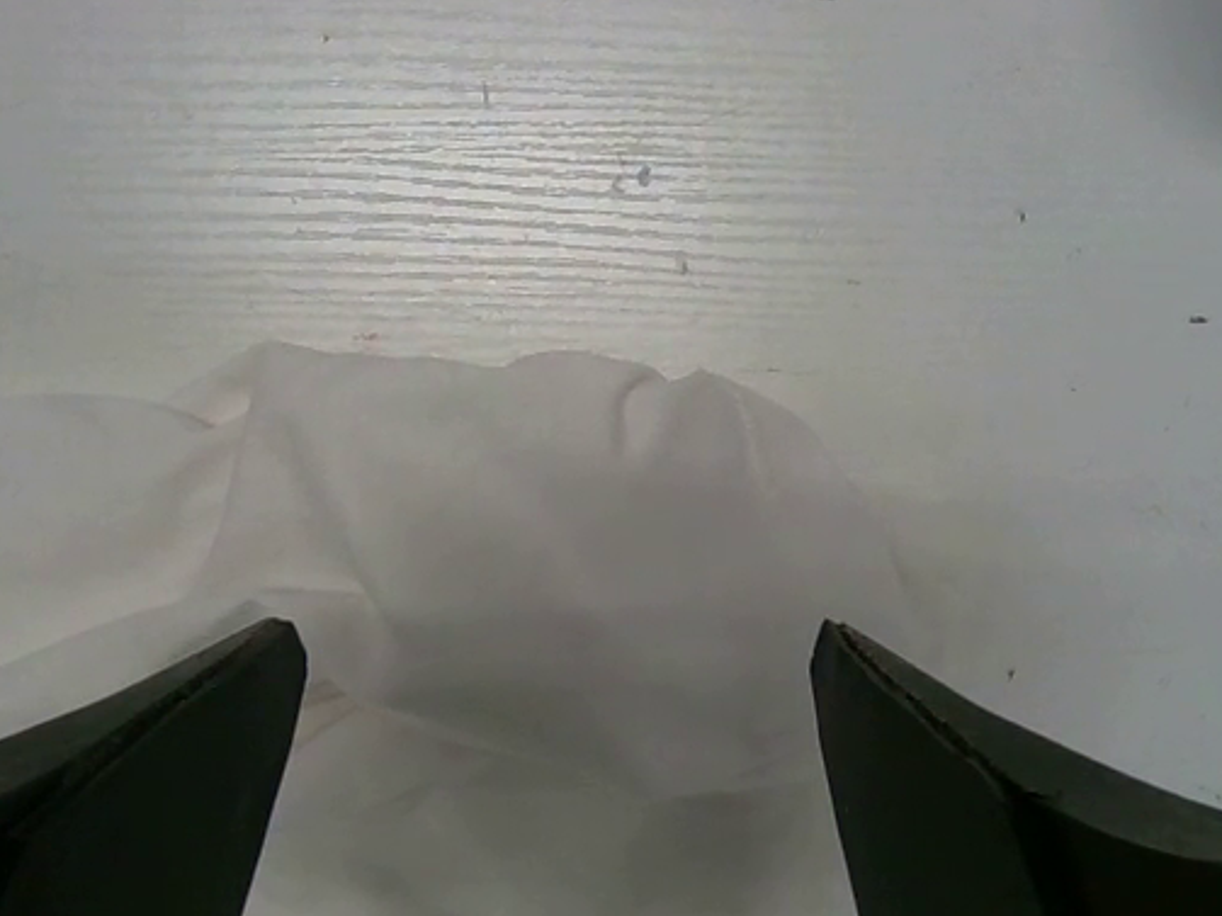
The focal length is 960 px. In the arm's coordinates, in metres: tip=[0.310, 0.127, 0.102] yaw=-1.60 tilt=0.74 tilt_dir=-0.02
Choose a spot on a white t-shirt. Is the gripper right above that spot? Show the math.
White t-shirt: pixel (523, 492)
Going straight down, the gripper lands at: (571, 558)
Error right in the image ≈ -0.011 m
Error up in the image ≈ 0.016 m
Image right, in the arm's axes = (cos(yaw), sin(yaw)) = (cos(-1.60), sin(-1.60)) = (-0.029, -1.000)
Image up, in the arm's axes = (-sin(yaw), cos(yaw)) = (1.000, -0.029)
Move = error right × image right + error up × image up = -0.011 × (-0.029, -1.000) + 0.016 × (1.000, -0.029) = (0.016, 0.011) m
Target = tip + move = (0.310, 0.127) + (0.016, 0.011) = (0.326, 0.138) m
Distance to move = √(0.016² + 0.011²) = 0.019 m
Lined up (within 0.02 m)? 0.019 < 0.02, so yes
